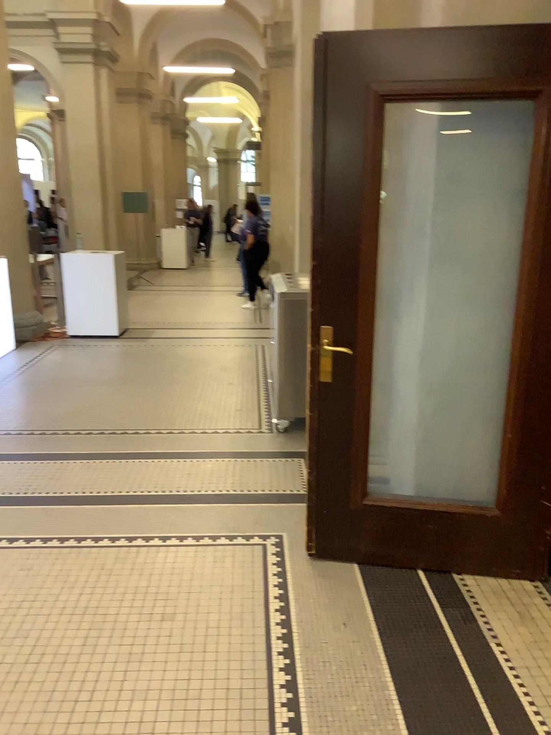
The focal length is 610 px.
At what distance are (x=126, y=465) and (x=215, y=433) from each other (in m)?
0.73

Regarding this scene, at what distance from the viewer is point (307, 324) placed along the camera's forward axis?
261 centimetres

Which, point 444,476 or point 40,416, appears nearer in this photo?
point 444,476

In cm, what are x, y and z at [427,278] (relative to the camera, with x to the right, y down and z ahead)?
(65, -37, 262)

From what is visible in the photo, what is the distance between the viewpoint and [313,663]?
7.04ft

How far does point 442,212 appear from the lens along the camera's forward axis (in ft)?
8.35

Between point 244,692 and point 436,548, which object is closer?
point 244,692

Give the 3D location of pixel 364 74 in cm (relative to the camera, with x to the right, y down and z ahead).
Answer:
(32, -107, 226)

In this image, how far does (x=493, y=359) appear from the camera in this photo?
2654mm

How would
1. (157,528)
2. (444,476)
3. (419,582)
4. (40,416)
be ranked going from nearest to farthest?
(419,582)
(444,476)
(157,528)
(40,416)

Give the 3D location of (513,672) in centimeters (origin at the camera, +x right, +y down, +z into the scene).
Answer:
(81, 105, 210)

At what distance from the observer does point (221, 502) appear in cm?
331

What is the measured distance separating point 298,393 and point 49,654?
7.23ft

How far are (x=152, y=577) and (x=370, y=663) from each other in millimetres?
1000

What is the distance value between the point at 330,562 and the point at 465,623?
0.64m

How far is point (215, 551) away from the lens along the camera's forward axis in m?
2.84

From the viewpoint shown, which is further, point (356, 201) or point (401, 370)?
point (401, 370)

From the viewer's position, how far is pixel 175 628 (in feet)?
7.60

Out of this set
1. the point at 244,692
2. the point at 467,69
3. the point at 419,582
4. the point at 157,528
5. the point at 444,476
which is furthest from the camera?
the point at 157,528

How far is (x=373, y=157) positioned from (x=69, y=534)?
2209 millimetres

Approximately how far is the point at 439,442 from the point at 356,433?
1.54 feet

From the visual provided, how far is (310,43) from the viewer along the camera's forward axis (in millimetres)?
2311

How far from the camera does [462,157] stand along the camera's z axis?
2473 mm
